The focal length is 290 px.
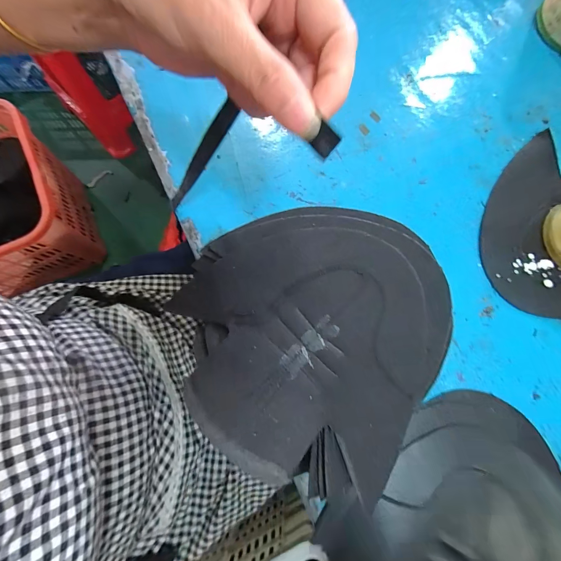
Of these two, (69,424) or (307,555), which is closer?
(69,424)

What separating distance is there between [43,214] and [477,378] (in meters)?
0.983

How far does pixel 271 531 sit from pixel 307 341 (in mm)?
407

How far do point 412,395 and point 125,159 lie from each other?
132.0cm

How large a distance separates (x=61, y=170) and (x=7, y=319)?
3.442ft

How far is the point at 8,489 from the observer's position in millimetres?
158

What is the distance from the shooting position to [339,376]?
20.8 centimetres

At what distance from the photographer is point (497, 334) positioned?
0.280m

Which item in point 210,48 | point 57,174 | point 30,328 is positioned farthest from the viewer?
point 57,174

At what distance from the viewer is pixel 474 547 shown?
8.50 inches

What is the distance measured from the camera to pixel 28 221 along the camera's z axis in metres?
0.903

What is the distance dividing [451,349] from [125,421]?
0.312 metres

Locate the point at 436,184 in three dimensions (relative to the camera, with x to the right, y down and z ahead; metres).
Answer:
(0.167, -0.102, 0.314)

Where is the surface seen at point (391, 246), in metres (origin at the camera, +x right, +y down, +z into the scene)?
(0.088, -0.027, 0.233)

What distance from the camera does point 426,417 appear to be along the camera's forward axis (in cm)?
26.4

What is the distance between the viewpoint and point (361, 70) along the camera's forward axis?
1.168 ft

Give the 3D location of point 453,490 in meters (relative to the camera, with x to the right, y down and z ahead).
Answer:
(0.139, 0.169, 0.238)

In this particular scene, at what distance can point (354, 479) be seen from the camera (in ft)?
0.634

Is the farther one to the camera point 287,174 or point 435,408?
point 287,174

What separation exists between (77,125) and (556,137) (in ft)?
5.085

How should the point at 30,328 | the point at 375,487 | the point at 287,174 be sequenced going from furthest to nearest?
the point at 287,174
the point at 30,328
the point at 375,487

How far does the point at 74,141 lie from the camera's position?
1232mm

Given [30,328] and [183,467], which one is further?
[183,467]
